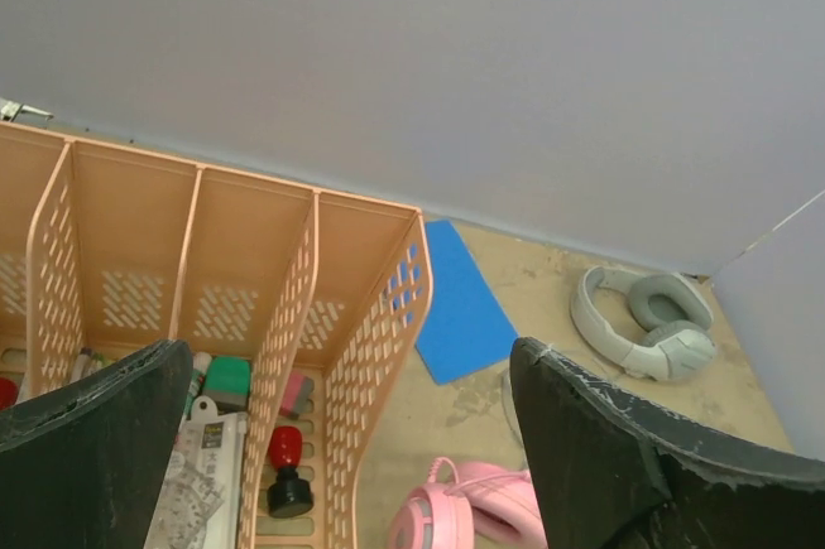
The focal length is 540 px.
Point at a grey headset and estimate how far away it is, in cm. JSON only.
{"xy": [671, 354], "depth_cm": 72.5}
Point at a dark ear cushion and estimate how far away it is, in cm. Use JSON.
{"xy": [665, 303], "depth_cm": 81.7}
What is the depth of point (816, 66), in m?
0.690
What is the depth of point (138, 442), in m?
0.115
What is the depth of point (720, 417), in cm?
78.6
